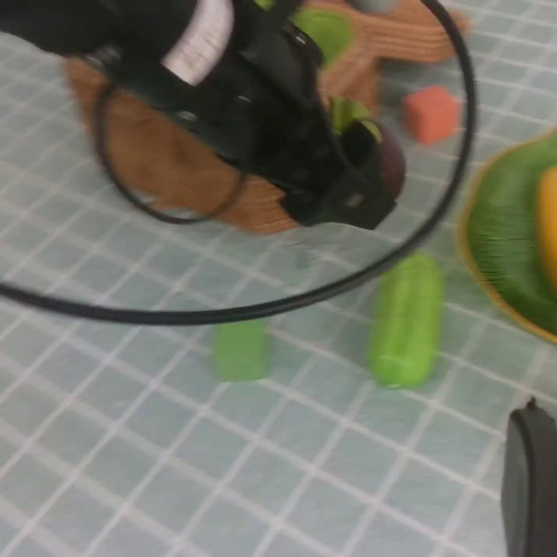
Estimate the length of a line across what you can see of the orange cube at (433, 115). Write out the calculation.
Actual size ≈ 5.2 cm
Endpoints: (421, 89), (444, 138)
Apparent size = √((444 - 421)² + (138 - 89)²) = 54 px
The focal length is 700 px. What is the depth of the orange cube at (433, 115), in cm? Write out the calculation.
Depth = focal length × actual size / apparent size = 700 × 5.2 / 54 = 67.4 cm
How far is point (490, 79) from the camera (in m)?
0.733
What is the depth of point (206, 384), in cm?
52.2
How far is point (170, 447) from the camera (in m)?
0.491
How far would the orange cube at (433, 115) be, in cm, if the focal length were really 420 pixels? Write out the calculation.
Depth = focal length × actual size / apparent size = 420 × 5.2 / 54 = 40.4 cm
